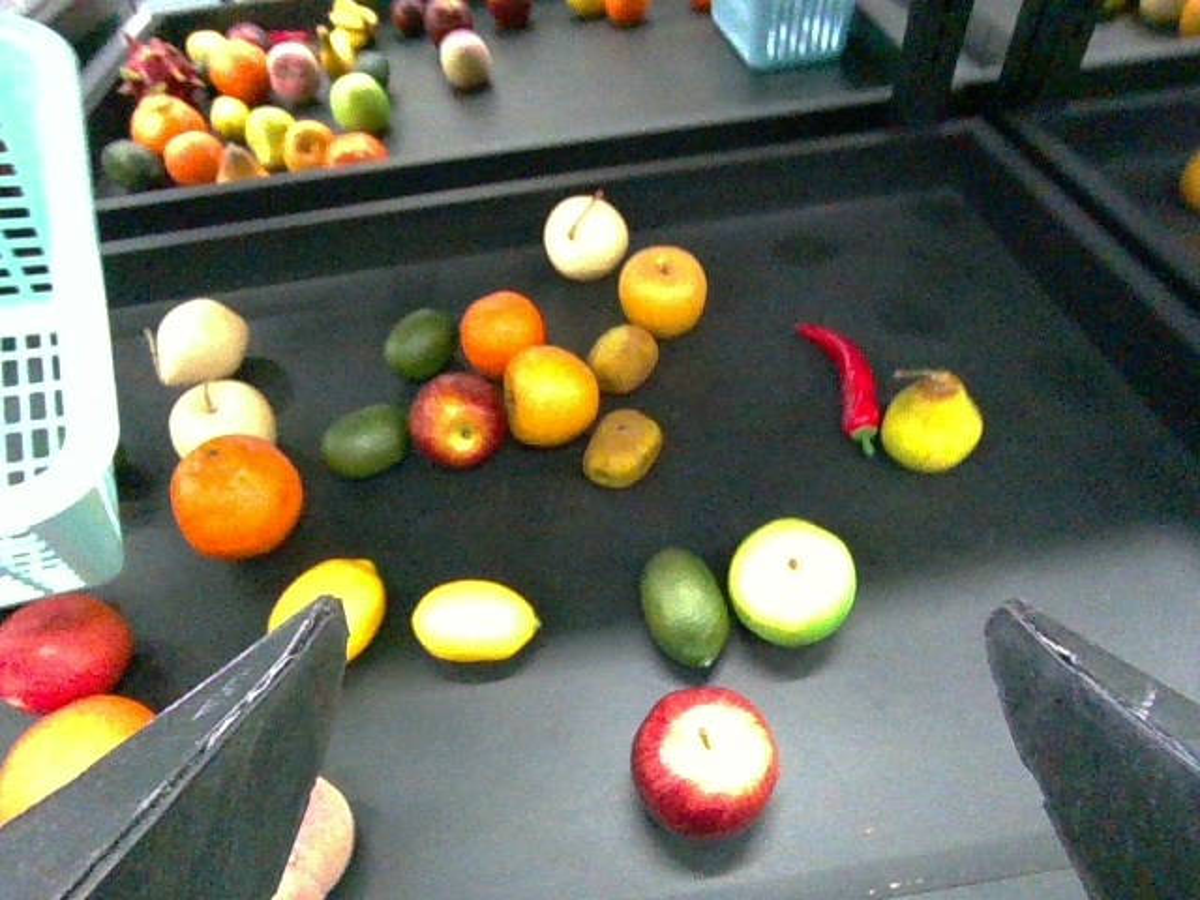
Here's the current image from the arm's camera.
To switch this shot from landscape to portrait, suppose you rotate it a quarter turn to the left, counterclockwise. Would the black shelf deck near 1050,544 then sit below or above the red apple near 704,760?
above
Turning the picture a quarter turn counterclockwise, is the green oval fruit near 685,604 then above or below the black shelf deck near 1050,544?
below
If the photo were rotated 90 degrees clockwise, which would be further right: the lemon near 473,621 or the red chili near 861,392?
the red chili
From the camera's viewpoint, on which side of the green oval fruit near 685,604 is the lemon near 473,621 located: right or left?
left
